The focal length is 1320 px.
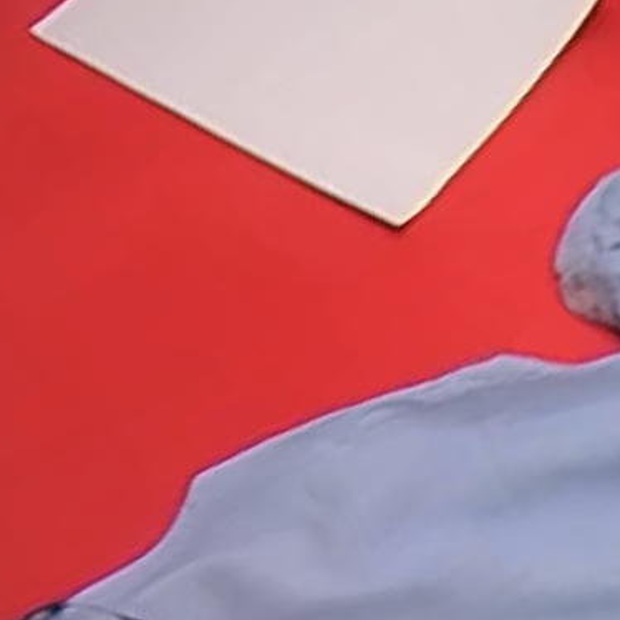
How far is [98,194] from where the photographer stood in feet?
2.356

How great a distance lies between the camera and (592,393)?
1.890ft

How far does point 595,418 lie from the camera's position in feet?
1.878

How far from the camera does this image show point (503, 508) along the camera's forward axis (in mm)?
553

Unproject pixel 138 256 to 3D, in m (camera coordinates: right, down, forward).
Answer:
(-0.098, -0.031, 0.752)

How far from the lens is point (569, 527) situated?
0.550 m

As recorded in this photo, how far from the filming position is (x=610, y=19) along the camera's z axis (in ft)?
2.403

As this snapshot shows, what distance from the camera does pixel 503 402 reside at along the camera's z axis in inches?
22.69

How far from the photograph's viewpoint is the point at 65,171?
708 mm

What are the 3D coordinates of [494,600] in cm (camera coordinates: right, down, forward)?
(7.3, 11.5, 52.9)

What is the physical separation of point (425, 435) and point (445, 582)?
0.218ft

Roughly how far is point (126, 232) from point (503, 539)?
29.8 cm

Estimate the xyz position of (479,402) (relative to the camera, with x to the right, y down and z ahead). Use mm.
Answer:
(73, 40, 576)

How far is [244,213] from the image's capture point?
74.1 cm
